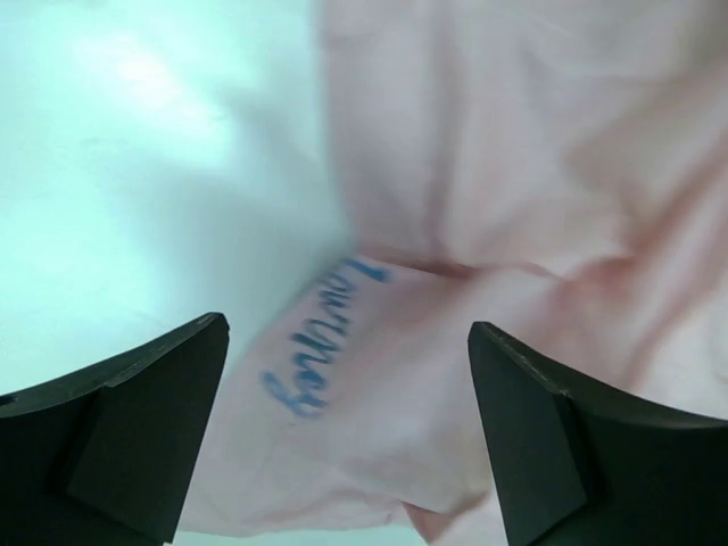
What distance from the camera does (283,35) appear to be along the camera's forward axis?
228mm

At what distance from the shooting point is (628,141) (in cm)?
28.8

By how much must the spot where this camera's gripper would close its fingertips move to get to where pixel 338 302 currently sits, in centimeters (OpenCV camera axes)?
(-1.0, -0.1, 13.1)

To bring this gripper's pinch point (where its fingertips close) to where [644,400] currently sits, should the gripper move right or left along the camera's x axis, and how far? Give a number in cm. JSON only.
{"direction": "right", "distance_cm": 5.8}

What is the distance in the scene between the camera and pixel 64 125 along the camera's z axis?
221mm

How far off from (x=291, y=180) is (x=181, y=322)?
0.352 feet

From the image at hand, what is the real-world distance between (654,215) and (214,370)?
30.6cm

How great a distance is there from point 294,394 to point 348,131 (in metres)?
0.168

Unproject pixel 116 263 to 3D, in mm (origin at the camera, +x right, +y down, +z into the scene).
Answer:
(-138, -8, 247)

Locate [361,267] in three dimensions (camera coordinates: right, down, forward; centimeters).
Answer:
(-0.2, -0.6, 27.6)

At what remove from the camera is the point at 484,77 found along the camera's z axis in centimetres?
25.6

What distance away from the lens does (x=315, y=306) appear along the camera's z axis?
279mm

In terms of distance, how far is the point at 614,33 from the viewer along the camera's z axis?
26.3 centimetres

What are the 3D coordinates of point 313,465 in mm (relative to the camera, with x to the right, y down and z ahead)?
(-36, 132, 312)

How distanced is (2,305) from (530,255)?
31.6cm

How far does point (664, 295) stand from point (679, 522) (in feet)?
0.978

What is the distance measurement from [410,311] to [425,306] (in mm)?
11

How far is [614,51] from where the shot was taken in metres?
0.267

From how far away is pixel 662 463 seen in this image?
53 mm

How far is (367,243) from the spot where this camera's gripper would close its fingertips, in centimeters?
13.1

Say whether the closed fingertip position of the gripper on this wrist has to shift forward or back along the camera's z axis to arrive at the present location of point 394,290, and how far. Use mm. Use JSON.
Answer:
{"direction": "forward", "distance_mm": 134}

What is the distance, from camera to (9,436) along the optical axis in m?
0.060
